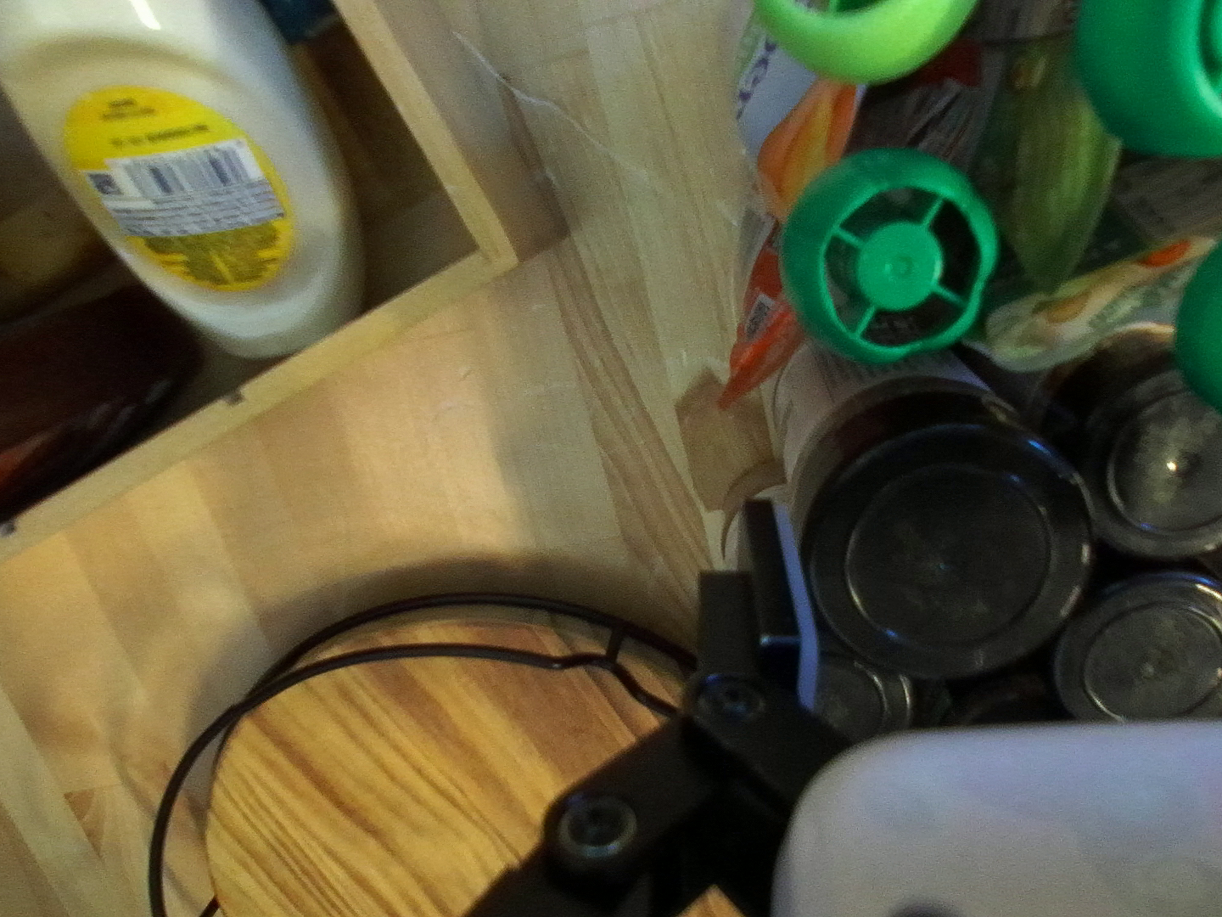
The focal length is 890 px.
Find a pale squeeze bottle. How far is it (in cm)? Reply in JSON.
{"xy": [219, 188], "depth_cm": 20.9}
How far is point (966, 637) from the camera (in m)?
0.172
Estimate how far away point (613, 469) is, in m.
0.299
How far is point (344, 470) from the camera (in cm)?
30.5
